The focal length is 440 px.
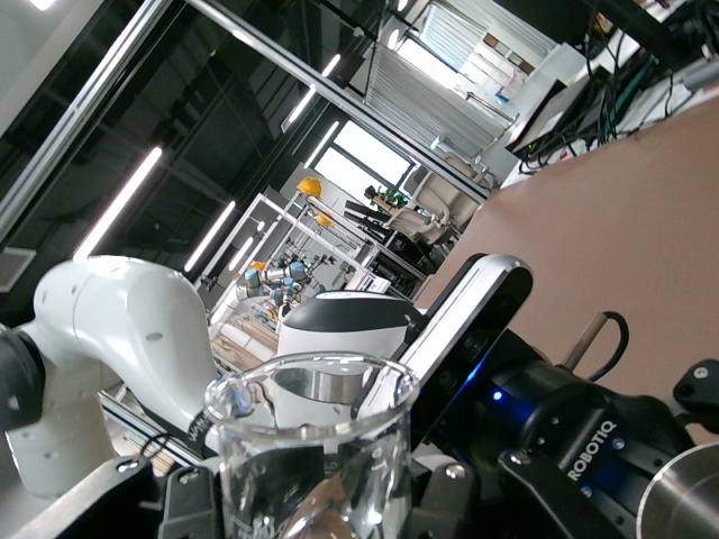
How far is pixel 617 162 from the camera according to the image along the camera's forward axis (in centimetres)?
67.8

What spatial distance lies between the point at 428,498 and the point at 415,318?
122mm

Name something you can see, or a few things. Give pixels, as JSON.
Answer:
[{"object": "glass beaker", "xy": [314, 449]}]

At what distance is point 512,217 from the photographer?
3.236 feet

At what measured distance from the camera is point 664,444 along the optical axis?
0.151 metres

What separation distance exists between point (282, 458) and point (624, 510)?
131 mm

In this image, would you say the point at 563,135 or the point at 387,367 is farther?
the point at 563,135

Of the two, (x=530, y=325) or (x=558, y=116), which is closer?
(x=530, y=325)

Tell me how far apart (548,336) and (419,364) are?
0.426 m

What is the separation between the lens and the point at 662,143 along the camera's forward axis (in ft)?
1.938

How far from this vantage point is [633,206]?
558mm

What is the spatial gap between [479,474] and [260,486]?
0.184 feet

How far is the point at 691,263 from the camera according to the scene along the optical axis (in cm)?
40.4

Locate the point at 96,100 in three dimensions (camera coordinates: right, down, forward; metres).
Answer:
(-0.793, -0.510, 1.283)

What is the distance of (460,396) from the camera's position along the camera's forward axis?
0.659 ft

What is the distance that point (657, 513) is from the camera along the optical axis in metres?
0.102

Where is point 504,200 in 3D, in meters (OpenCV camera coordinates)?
(0.374, -0.185, 1.135)

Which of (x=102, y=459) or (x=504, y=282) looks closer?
(x=504, y=282)
